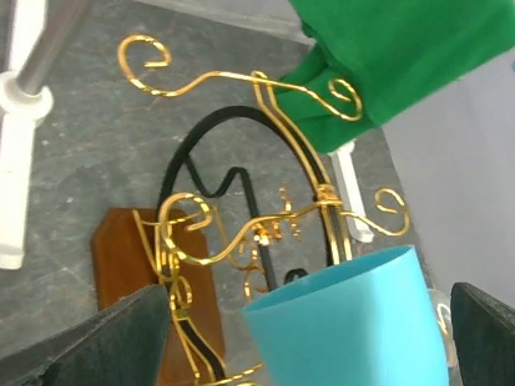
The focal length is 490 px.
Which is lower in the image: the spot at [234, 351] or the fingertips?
the spot at [234, 351]
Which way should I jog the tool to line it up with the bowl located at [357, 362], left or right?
right
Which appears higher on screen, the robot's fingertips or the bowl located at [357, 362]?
the robot's fingertips
